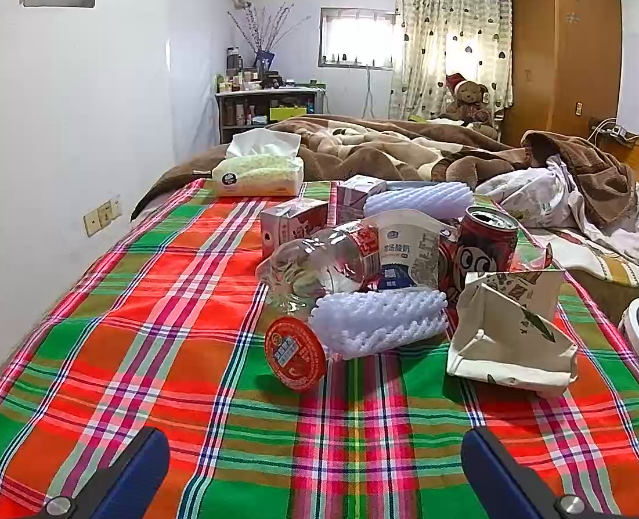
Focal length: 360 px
The estimated depth of the surface at (482, 164) from the camera is 79 cm.
The surface at (404, 64) appears at a camera distance of 245 cm.
The camera's distance to the surface at (458, 281) is greater than its distance to the surface at (170, 345) by 4 cm.
The surface at (513, 123) appears at a camera distance of 235 cm.
Along the camera's viewing axis, the surface at (596, 184) is 90 cm out.
The surface at (596, 384) is at a depth of 21 cm.
The direct distance between the surface at (596, 184) and the surface at (513, 123) works out to 177 cm.
A string stretched from the surface at (404, 64) to the surface at (596, 384) would measure 281 cm.
